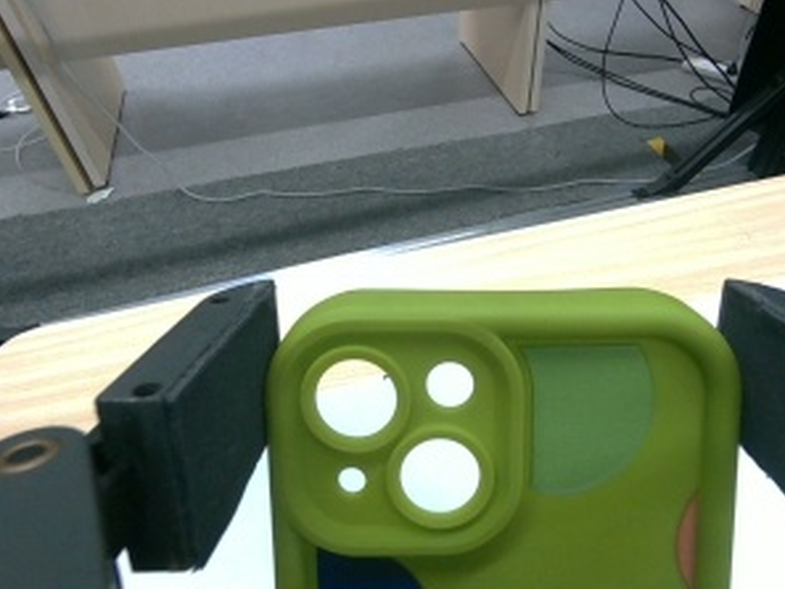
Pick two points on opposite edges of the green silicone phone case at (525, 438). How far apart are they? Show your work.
Actual size ≈ 7.2 cm
Opposite edges: (270, 438), (736, 438)
Size in the image = 736 - 270 = 466 px
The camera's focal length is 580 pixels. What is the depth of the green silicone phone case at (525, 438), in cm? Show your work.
Depth = focal length * actual size / size in the image = 580 * 7.2 / 466 = 9.0 cm
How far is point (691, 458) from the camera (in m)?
0.090
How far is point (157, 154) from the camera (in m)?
1.565
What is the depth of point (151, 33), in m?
1.251
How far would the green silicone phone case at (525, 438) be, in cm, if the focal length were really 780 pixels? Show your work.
Depth = focal length * actual size / size in the image = 780 * 7.2 / 466 = 12.1 cm
